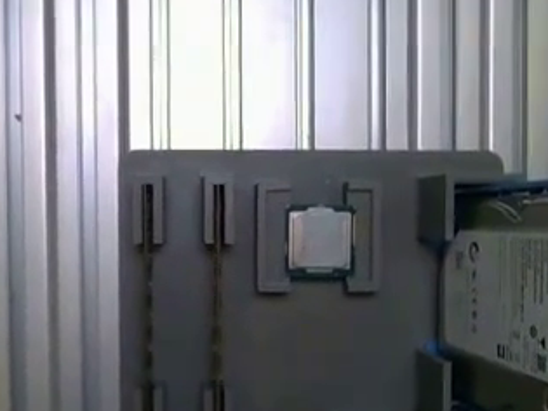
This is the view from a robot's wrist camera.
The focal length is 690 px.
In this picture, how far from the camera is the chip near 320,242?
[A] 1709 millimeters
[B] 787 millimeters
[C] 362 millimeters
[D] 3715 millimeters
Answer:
C
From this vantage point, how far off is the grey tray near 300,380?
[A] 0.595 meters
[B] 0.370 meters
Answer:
B
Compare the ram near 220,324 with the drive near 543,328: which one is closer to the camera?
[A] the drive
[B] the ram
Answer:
A
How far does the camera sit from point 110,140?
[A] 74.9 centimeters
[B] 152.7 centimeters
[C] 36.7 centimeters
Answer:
C
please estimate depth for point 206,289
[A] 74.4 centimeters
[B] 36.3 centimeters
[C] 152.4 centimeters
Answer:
B
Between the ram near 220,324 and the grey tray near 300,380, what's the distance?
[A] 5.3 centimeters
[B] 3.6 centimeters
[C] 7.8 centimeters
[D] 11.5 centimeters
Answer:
A
